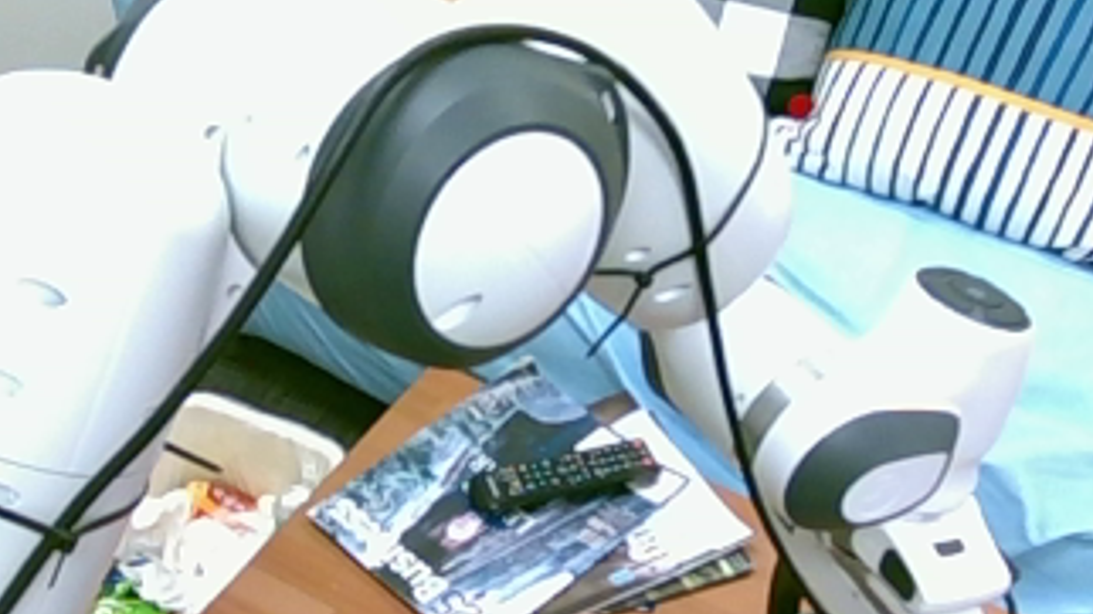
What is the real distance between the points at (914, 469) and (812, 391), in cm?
7.0
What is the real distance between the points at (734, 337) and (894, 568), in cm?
17.5
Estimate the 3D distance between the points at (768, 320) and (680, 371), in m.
0.057
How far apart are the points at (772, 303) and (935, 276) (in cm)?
8.8
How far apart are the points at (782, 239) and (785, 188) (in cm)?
2.2
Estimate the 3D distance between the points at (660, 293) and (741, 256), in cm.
3.5
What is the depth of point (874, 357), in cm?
71.7
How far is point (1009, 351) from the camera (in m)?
0.724
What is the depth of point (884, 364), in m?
0.714
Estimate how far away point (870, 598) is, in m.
0.843
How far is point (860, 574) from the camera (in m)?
0.855
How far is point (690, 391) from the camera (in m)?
0.772
